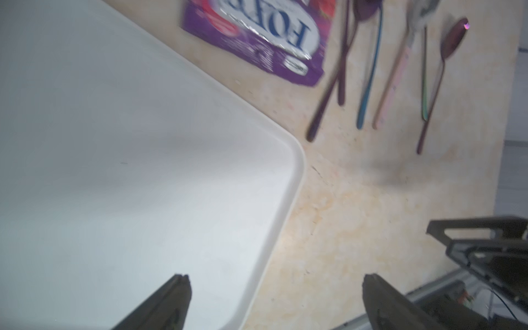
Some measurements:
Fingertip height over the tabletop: 9 centimeters
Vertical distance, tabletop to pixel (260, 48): 2 centimeters
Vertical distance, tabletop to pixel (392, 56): 0 centimeters
